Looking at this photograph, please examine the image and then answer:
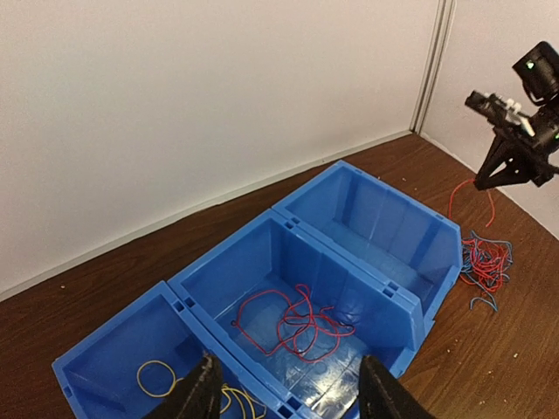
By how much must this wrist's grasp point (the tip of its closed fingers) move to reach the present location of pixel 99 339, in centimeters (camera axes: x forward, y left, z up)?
(13.4, 18.1, -6.3)

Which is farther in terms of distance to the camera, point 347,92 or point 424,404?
point 347,92

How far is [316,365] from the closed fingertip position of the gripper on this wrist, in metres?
0.267

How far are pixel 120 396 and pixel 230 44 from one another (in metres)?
0.503

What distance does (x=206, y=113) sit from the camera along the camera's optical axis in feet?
1.439

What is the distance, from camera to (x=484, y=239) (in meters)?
0.482

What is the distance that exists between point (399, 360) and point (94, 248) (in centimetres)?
51.2

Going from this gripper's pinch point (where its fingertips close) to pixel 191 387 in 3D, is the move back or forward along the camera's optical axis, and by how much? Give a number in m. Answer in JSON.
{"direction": "back", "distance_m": 0.024}

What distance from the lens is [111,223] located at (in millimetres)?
451

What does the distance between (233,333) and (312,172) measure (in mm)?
375

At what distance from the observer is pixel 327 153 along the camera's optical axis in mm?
664

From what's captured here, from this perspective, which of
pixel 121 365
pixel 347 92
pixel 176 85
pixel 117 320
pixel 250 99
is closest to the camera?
pixel 117 320

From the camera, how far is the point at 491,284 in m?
0.409

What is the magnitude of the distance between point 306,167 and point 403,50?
37.7 cm

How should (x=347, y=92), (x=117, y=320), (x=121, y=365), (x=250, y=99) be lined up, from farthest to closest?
(x=347, y=92)
(x=250, y=99)
(x=121, y=365)
(x=117, y=320)

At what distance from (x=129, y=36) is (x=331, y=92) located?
0.394 meters

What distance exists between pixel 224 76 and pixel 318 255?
12.11 inches

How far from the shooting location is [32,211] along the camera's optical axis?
344 millimetres

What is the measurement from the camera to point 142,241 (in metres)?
0.460

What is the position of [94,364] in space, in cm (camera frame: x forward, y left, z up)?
(23.1, 19.6, -14.9)

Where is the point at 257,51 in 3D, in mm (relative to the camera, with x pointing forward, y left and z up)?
(416, 47, 266)

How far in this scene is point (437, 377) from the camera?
31.0 cm

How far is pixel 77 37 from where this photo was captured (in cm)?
25.5

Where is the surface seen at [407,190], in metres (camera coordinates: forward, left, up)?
(0.574, -0.250, 0.057)

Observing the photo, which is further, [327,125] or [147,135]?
[327,125]

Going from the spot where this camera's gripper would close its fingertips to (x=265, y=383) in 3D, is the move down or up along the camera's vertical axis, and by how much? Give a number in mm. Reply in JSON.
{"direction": "down", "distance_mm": 82}

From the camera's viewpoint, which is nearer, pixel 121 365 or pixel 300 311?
pixel 121 365
